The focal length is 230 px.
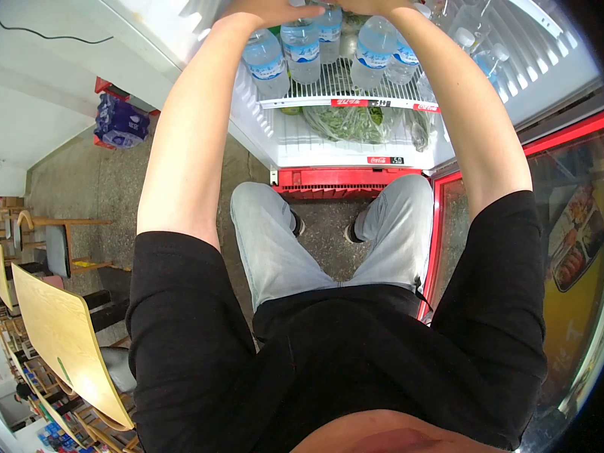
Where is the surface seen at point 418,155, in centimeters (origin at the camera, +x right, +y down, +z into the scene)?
(39.7, -23.5, 68.4)

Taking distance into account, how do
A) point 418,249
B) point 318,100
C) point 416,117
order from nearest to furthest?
1. point 318,100
2. point 418,249
3. point 416,117

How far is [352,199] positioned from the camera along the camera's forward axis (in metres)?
1.09

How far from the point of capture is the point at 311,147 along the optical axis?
714 millimetres

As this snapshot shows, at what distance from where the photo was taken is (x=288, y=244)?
0.56 m

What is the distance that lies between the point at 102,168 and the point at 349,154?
5.621ft

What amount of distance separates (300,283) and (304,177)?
0.39 meters

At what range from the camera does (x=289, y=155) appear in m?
0.72

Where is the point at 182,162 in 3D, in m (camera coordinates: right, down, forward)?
(-0.089, -0.049, 0.153)

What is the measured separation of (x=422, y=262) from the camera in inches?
20.54

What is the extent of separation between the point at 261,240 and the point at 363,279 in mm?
267

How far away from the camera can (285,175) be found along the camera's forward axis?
0.78m

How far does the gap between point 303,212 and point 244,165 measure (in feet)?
1.25

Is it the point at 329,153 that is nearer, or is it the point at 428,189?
the point at 428,189

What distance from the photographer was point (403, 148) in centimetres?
68.7

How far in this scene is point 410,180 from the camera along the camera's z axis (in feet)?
1.80

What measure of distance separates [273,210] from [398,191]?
1.080 ft

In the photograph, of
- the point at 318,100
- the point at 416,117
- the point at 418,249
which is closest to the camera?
the point at 318,100

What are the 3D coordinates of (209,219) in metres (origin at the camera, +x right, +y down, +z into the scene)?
(-0.081, -0.006, 0.192)

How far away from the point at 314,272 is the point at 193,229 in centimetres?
44.1

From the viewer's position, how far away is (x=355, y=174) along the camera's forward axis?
0.76 m

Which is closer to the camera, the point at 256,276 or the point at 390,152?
the point at 256,276

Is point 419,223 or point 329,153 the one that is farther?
point 329,153
